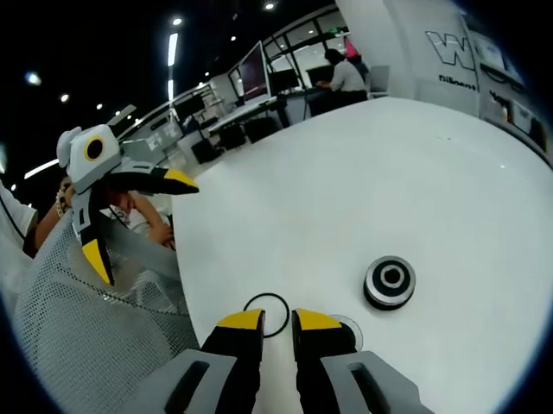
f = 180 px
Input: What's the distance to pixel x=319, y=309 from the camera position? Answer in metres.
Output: approximately 0.134 metres
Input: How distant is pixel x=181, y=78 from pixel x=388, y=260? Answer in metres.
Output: approximately 5.526 metres
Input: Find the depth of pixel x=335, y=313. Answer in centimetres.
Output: approximately 12.6 centimetres
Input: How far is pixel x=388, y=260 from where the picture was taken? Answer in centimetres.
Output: approximately 12.3 centimetres
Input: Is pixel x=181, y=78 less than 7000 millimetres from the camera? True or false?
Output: true
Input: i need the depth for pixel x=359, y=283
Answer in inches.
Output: approximately 5.4 inches
